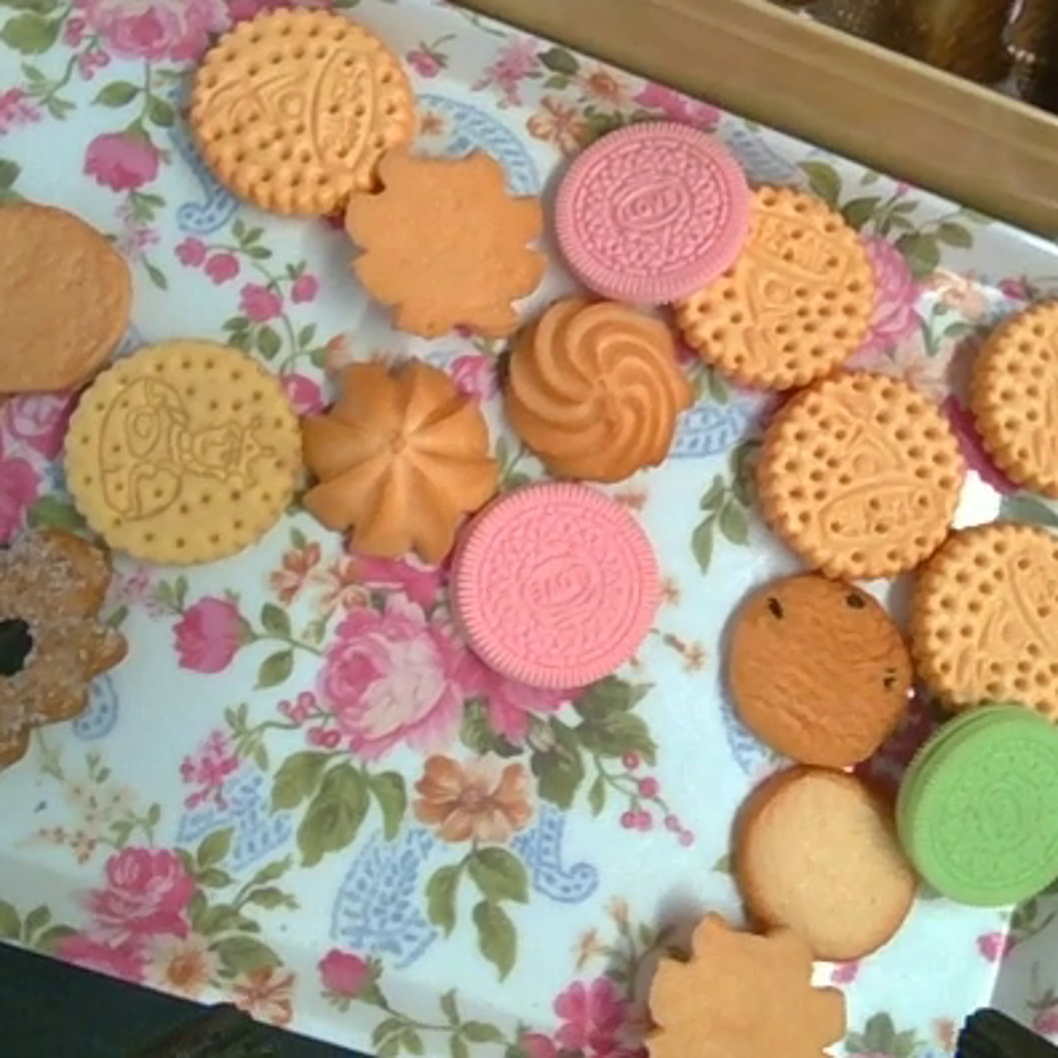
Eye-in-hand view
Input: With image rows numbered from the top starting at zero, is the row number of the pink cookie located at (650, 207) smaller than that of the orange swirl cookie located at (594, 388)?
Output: yes
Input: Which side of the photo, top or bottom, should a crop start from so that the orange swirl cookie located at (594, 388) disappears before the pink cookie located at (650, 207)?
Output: bottom
